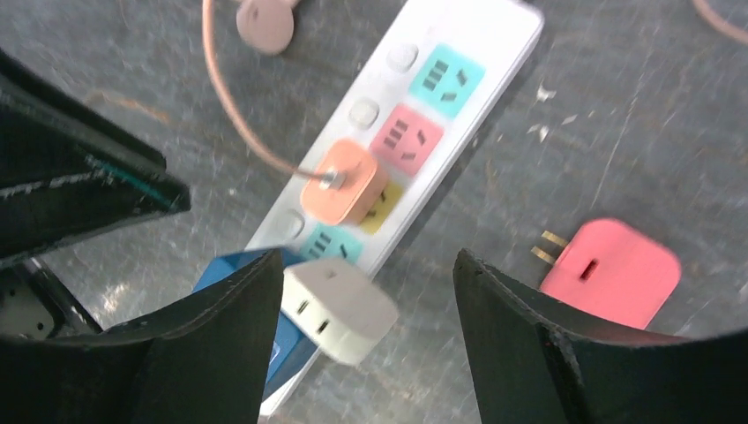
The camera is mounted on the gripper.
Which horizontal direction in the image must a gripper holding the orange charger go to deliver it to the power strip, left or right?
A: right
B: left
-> A
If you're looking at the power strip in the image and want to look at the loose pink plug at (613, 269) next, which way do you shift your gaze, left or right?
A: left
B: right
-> B
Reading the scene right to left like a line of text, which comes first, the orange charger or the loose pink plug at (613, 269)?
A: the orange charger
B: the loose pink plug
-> B
